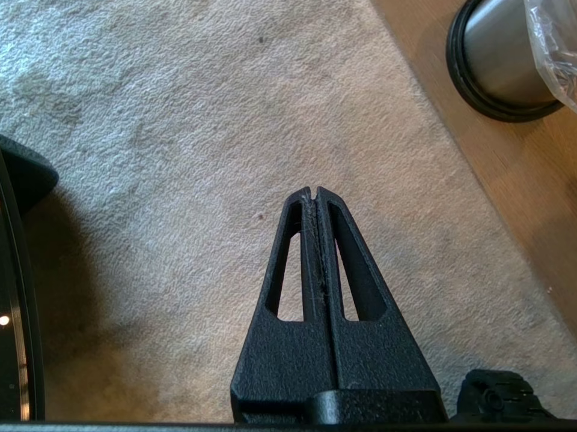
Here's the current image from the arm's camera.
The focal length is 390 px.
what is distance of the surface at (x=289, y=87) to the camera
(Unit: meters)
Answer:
0.627
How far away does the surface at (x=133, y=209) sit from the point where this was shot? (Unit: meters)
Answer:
0.616
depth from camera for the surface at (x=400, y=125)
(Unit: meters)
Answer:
0.634
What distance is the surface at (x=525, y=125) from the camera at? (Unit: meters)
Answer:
0.646
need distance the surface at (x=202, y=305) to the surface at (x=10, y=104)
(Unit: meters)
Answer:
0.441
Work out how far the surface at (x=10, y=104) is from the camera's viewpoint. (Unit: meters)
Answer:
0.612
